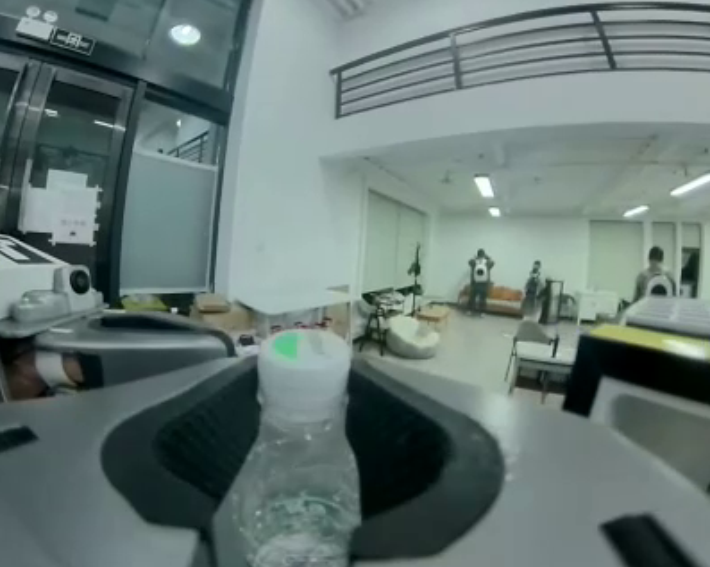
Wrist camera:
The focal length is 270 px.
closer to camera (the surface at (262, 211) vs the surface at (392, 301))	the surface at (262, 211)
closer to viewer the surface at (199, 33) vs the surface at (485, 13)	the surface at (199, 33)
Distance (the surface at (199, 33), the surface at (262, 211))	2.08 meters
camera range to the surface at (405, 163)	3.94 meters
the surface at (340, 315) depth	3.07 meters
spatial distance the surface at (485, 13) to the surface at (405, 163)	2.36 meters
